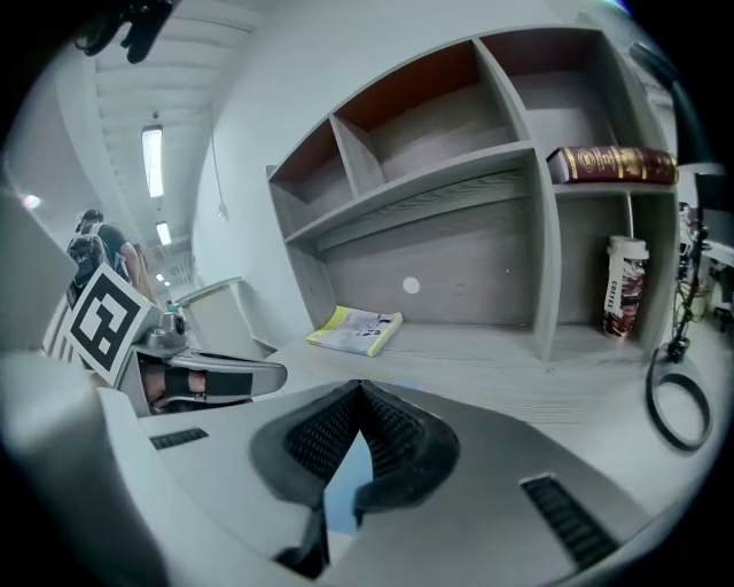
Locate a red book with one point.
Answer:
[615,165]

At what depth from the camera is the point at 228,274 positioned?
143.8 cm

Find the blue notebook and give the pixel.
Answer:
(344,475)

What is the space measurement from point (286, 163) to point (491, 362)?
0.675 m

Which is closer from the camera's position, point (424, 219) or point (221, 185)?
point (424, 219)

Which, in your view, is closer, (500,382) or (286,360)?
(500,382)

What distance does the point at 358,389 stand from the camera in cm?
10.1

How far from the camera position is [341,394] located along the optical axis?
9.0 cm

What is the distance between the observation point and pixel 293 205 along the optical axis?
1.698 feet

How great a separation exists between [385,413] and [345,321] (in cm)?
51.3

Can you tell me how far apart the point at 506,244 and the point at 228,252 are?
1.775 meters

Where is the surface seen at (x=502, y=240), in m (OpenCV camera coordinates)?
(0.287, -0.116, 0.292)

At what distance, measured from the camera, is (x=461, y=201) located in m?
0.298

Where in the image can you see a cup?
[622, 300]

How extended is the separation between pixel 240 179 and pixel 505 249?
4.278ft

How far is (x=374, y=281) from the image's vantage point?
530mm

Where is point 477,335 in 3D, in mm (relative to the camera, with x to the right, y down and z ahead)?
(258, 88, 347)

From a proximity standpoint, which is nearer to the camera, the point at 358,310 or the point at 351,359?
the point at 351,359

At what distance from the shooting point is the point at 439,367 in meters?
0.297

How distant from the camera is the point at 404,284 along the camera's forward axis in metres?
0.478
